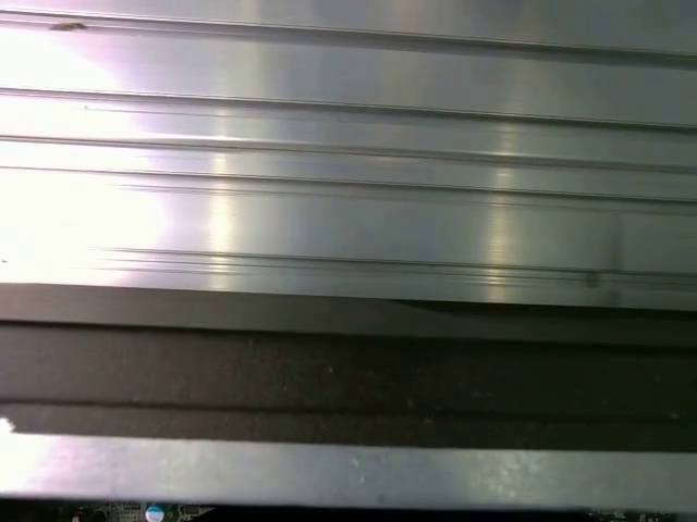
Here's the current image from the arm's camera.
How far back from the lens is pixel [87, 216]? 0.223 metres
I'd like the distance from the camera to pixel [562, 28]. 0.226 metres
Report the depth value at pixel [471, 273]. 0.231 metres
What distance is pixel [112, 91] from the camera at? 0.219 metres
How much distance separates the camera from pixel [221, 59]? 0.221 metres
Estimate the camera's range to pixel [22, 257]. 0.227 metres
